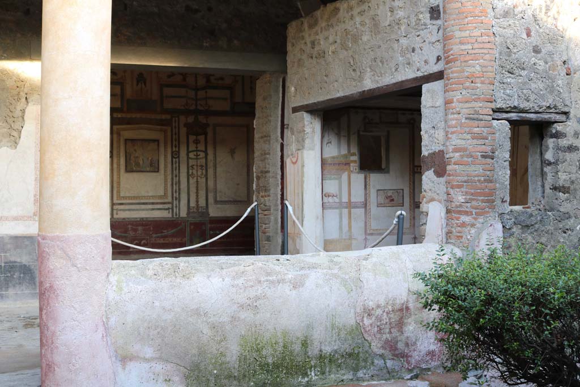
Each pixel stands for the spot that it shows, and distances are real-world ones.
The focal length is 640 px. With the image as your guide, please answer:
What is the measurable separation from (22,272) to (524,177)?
21.2 feet

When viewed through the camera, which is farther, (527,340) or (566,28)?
(566,28)

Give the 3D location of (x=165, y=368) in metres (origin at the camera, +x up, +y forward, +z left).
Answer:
(-1.02, 3.71, 0.73)

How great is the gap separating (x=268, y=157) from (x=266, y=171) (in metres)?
0.20

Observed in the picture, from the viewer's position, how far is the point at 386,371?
166 inches

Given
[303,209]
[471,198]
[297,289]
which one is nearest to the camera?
[297,289]

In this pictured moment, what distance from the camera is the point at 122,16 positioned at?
7777mm

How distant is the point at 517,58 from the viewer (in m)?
5.42

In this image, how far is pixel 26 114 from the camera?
7.37 m

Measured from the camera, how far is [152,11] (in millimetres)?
7887

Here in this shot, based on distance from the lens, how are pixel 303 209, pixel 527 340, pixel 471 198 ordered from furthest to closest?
pixel 303 209 > pixel 471 198 > pixel 527 340

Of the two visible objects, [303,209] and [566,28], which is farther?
[303,209]

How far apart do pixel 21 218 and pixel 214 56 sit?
10.0ft

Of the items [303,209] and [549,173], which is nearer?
[549,173]

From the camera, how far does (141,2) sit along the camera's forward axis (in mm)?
7848

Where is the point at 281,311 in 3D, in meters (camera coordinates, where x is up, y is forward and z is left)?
(-0.73, 3.93, 0.05)

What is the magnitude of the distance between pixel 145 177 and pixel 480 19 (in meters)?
7.51

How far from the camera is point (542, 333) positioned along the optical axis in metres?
3.22

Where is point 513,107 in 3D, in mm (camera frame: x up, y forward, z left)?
(728, 5414, -1901)

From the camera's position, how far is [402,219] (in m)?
5.63

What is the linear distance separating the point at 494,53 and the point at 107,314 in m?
3.71

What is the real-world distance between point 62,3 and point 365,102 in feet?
14.3

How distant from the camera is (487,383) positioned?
3826 millimetres
